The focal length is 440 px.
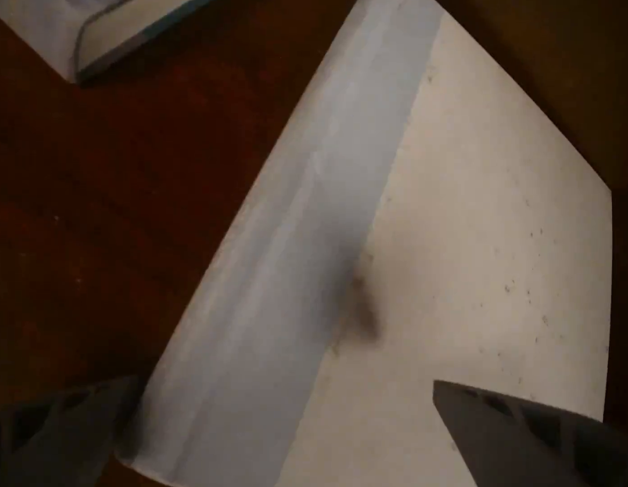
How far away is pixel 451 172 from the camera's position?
0.570ft

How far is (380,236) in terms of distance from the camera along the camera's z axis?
0.474ft

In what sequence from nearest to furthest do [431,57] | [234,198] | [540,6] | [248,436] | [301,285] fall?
[248,436] → [301,285] → [234,198] → [431,57] → [540,6]

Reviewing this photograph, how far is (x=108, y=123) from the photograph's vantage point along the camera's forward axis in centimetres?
13.3

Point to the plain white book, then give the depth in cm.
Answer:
(435, 264), 15.5 cm

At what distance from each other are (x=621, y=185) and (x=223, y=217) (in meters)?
0.256

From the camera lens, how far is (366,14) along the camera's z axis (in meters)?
0.176

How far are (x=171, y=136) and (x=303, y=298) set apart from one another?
71mm

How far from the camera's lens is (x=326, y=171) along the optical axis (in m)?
0.140

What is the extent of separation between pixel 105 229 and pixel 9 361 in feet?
0.145

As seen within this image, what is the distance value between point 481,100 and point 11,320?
20.5 cm

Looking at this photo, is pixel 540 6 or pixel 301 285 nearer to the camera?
pixel 301 285

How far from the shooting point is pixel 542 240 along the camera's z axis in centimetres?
20.1

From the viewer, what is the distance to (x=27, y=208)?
0.113 m

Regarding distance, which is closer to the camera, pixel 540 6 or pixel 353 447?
pixel 353 447

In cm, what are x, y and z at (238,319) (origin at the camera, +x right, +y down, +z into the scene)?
(-1.9, 2.0, 11.2)

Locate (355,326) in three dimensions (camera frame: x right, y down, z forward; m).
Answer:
(0.013, 0.025, 0.130)

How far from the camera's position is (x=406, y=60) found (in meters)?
0.180
